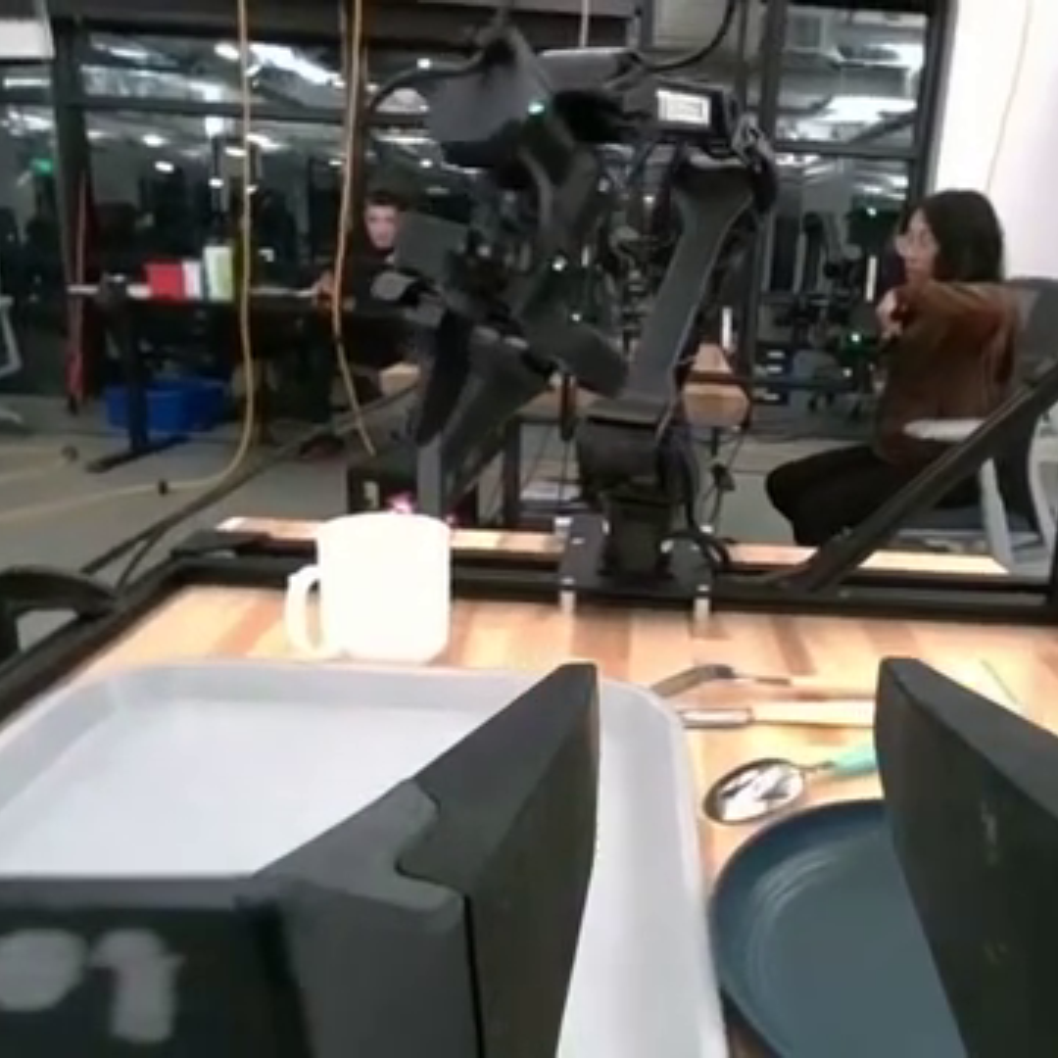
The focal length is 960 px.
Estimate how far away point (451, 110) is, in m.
0.530
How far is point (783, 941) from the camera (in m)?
0.390
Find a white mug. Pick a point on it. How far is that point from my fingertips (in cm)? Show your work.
Where the fingertips would meet: pixel (747, 706), depth ≈ 11.0 cm
White mug: pixel (380, 553), depth ≈ 62.4 cm
Ahead = object depth - fingertip depth = 62.4 - 11.0 = 51.4 cm
Right of the fingertips ≈ -19.3 cm
Down from the fingertips ≈ -1.0 cm
Distance = √(ahead² + right² + down²) = √(51.4² + (-19.3)² + (-1.0)²) = 54.9 cm
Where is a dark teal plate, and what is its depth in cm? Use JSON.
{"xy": [818, 944], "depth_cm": 39.2}
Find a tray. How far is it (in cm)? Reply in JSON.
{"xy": [171, 768], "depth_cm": 50.5}
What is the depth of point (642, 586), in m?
0.771
